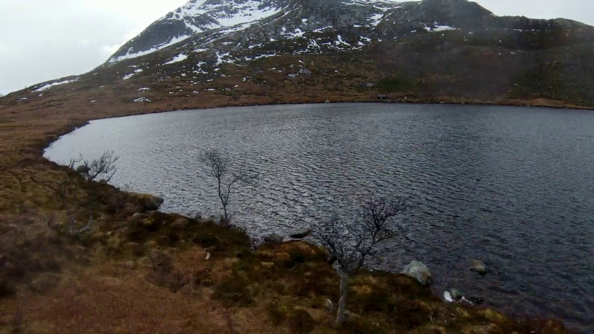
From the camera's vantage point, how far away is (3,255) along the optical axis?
30781 millimetres

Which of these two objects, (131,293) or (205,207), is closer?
(131,293)

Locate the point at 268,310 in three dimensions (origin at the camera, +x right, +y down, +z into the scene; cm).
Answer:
(-250, 1259, 2873)

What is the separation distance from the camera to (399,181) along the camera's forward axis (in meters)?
58.2

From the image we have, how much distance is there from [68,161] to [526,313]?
91.3m

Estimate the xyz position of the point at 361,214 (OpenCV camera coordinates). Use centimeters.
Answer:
(933, 686, 4725)

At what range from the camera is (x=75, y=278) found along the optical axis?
30969 millimetres

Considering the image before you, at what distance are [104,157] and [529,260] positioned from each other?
3235 inches

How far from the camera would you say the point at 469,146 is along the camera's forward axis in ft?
260

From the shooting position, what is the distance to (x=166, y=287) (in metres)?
31.1

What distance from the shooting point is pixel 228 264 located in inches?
1448

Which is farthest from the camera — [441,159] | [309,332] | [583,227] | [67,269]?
[441,159]

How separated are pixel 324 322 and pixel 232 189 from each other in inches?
1426

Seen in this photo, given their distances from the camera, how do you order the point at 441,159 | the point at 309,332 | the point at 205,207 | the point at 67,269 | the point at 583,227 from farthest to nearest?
1. the point at 441,159
2. the point at 205,207
3. the point at 583,227
4. the point at 67,269
5. the point at 309,332

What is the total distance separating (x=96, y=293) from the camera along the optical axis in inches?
1127

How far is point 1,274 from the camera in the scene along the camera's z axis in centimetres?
2855

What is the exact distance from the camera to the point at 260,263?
120 ft

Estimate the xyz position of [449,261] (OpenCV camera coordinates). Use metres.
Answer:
(16.73, 10.36, 35.97)

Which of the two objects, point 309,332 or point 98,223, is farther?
point 98,223

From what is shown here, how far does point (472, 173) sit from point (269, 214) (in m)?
39.3

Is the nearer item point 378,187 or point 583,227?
point 583,227

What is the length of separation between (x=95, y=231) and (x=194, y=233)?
474 inches

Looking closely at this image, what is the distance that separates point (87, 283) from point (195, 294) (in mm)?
9965
